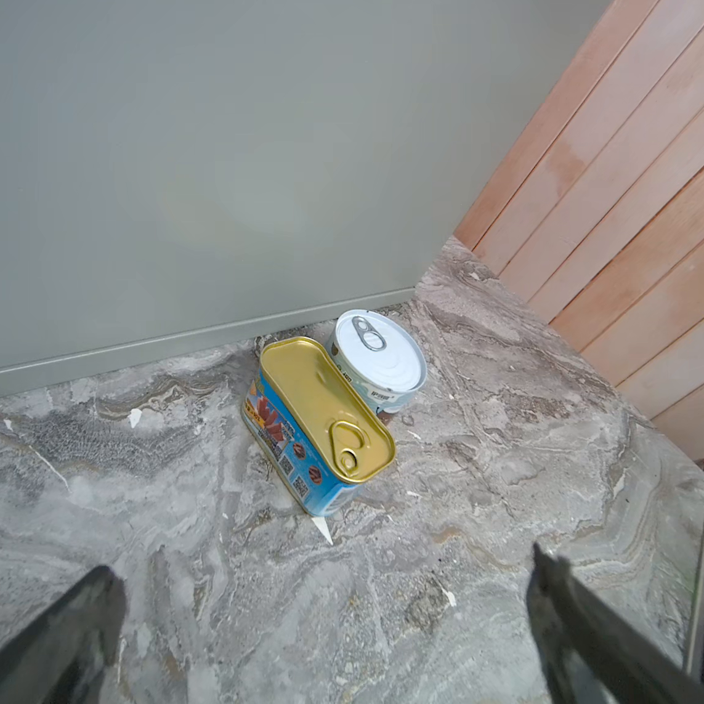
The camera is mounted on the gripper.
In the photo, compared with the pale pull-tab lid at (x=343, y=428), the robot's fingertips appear lower.
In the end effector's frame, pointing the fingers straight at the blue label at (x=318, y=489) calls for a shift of 0.1 centimetres to the right and 9.4 centimetres down.
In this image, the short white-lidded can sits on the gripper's right.
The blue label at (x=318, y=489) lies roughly 15.5 centimetres from the fingertips.
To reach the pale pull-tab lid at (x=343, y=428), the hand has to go right.
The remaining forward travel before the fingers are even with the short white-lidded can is 20.3 centimetres.
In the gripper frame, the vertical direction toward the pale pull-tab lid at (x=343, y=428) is down.
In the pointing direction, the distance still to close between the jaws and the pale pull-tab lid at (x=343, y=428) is 14.6 centimetres.
